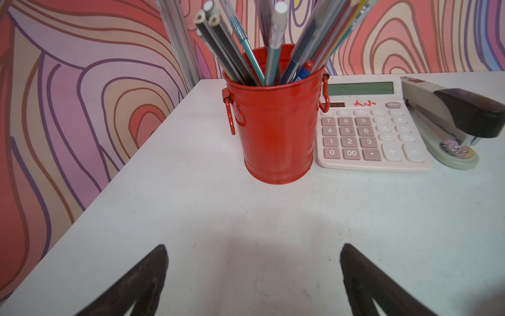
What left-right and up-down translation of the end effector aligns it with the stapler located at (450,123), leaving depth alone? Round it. 22 cm right and 3 cm up in the gripper's own frame.
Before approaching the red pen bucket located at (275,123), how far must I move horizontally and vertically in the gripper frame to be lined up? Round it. To line the gripper up with the red pen bucket located at (275,123) in its own frame, it should move 2 cm right and 4 cm up.
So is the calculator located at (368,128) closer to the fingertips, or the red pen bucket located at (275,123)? Closer one's the red pen bucket.
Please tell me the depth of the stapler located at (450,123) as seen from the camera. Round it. 19 cm from the camera.
